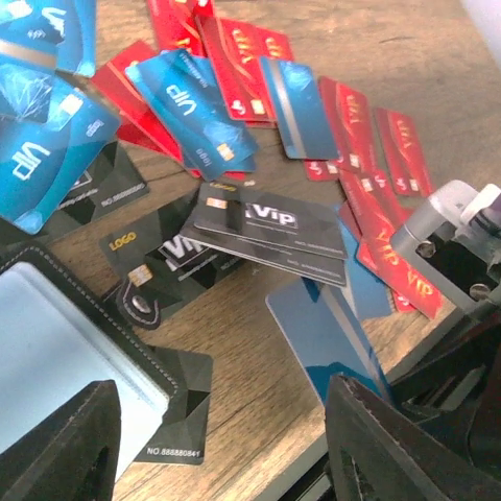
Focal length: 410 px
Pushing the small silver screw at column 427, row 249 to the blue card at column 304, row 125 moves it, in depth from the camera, farther
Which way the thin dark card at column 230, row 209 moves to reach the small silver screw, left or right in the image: right.
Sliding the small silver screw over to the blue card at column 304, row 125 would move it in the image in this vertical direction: up.
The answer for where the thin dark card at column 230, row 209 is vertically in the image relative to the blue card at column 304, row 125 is down.
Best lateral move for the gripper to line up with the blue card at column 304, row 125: right.
